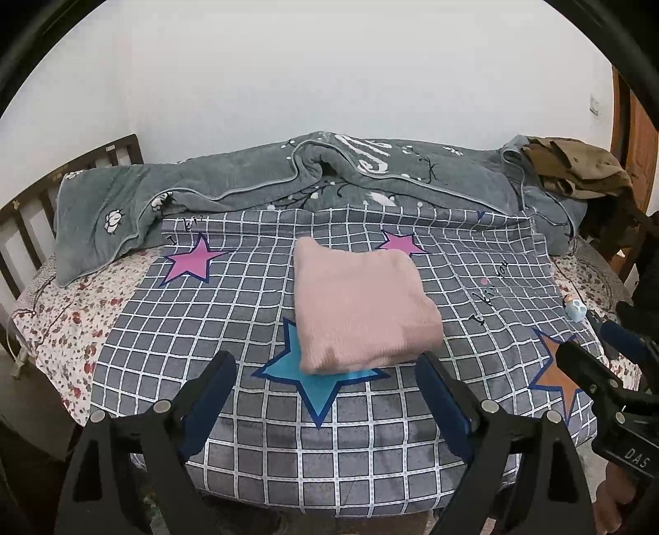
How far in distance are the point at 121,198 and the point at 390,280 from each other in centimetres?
78.6

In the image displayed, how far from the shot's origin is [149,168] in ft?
2.057

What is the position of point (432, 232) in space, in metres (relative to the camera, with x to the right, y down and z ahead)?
(0.271, -0.136, 0.596)

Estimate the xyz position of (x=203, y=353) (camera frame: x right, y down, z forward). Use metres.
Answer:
(-0.180, 0.099, 0.334)

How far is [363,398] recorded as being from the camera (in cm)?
29.0

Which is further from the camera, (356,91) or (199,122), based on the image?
(199,122)

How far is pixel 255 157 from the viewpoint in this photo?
2.069ft

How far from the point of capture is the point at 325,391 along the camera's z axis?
0.300m

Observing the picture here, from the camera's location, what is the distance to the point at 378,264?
1.423 ft

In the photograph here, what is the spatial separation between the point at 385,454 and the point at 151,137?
52.87 inches

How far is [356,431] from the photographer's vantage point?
263mm

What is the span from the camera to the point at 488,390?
278 millimetres

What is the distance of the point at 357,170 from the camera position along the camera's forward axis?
1.922 ft

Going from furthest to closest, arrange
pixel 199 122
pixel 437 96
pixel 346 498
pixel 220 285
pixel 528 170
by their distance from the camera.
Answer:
1. pixel 199 122
2. pixel 437 96
3. pixel 528 170
4. pixel 220 285
5. pixel 346 498

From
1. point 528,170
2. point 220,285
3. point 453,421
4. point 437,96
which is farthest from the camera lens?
point 437,96

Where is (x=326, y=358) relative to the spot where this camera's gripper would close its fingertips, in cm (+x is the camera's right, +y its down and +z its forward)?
(0.2, 5.1, 16.5)

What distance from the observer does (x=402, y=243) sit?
0.560 meters

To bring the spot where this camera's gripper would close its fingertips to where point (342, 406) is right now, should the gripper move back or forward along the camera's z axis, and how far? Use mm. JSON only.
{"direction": "forward", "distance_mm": 155}

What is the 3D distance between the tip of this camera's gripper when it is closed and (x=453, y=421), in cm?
7.5

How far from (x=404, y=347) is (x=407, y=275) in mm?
149

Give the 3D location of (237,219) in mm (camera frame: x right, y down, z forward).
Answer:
(-205, -154, 551)

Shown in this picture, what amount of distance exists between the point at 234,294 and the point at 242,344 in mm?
119

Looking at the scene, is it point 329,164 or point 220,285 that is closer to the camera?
point 220,285

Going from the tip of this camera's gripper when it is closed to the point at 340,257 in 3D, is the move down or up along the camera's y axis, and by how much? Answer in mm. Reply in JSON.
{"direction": "up", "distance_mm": 86}

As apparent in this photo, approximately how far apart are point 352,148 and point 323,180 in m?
0.169

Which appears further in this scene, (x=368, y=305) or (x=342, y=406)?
(x=368, y=305)

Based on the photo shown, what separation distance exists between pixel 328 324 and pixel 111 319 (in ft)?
1.449
